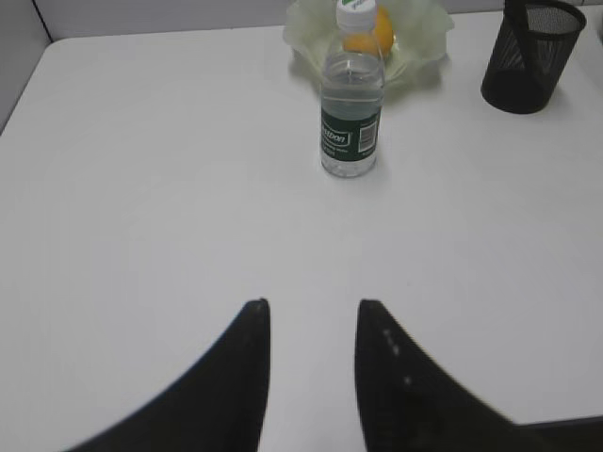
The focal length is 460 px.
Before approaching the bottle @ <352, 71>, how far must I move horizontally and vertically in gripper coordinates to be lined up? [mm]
right: 39 mm; up: 44 mm
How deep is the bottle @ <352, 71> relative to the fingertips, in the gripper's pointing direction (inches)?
approximately 12.3 in
